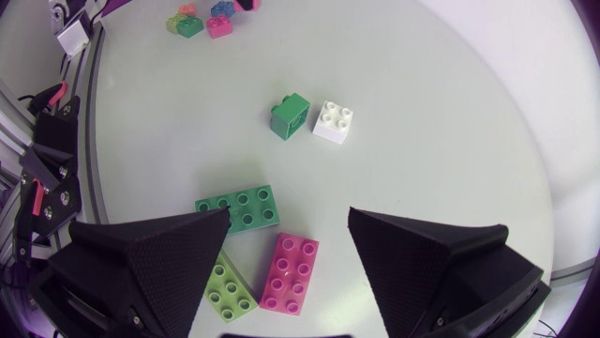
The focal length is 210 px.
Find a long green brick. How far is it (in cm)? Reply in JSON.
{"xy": [239, 208], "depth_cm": 15.7}
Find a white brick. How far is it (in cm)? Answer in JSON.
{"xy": [333, 123], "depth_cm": 19.7}
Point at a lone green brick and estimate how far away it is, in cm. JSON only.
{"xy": [289, 115], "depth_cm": 18.2}
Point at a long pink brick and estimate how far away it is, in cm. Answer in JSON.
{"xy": [292, 273], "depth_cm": 14.2}
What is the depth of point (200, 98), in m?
0.217
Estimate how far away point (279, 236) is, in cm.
15.4
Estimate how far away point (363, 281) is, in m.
0.160
